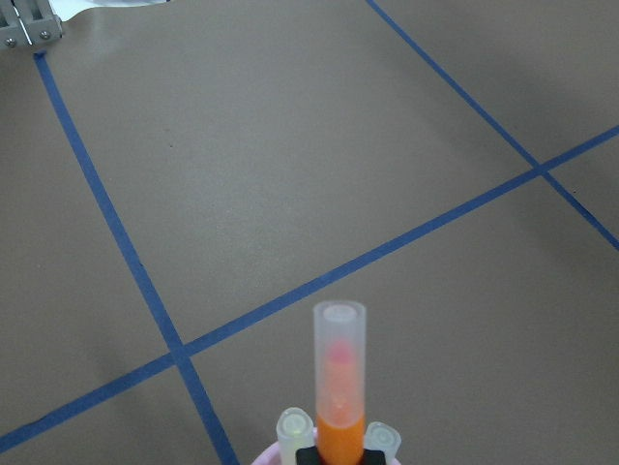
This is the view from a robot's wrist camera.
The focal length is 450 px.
Prompt: what depth is pixel (175,55) at
In centimeters, please. Number only.
Response: 48.8

Prompt: Tell me the distance from the camera to pixel (47,188). In centimeters, please. Number only.
Response: 38.0

Prompt: Need to know the nearer one: pixel (477,382) or pixel (354,345).
Response: pixel (354,345)

Prompt: Is pixel (305,208) or pixel (261,442) the nearer one?
Response: pixel (261,442)

Prompt: Tell me how far into the scene pixel (158,122) sits, measured from the camera. In centimeters, please. Number only.
Response: 43.4

Prompt: What is the true 3D distance from pixel (175,55) to pixel (354,345) in centimeters? Number only.
Response: 43.2

